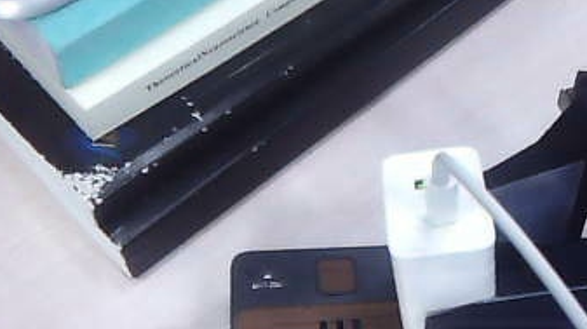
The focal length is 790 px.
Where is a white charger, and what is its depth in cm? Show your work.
Pixel: (438, 258)
Edges: (392, 267), (494, 250)
Span in pixels = sqrt((494 - 392)^2 + (267 - 250)^2) = 103 px
Physical span ≈ 3.1 cm
Distance from the camera = focal length * physical span / span in pixels = 790 * 3.1 / 103 = 23.8 cm
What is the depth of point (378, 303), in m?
0.313
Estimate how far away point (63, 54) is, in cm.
28.8
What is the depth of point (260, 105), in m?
0.349
